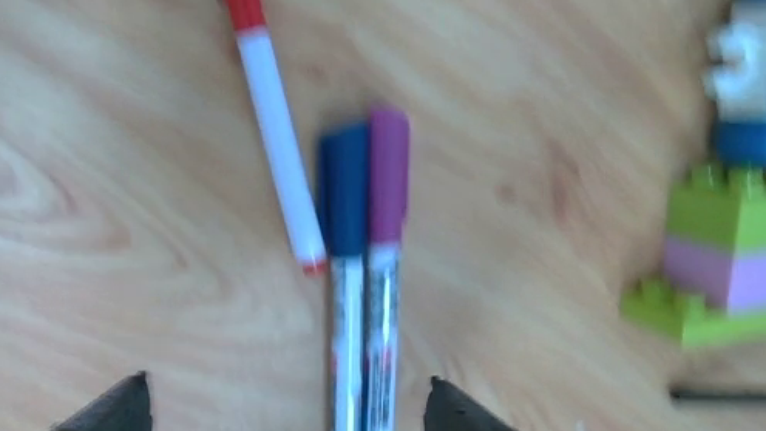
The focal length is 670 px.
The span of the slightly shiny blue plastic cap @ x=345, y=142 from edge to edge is 15 mm.
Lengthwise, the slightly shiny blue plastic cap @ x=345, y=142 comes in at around 39 mm.
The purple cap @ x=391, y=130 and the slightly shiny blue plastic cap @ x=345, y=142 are 14 mm apart.
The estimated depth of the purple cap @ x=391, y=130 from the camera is 196 mm.
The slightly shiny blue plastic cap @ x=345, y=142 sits 194 mm from the camera.
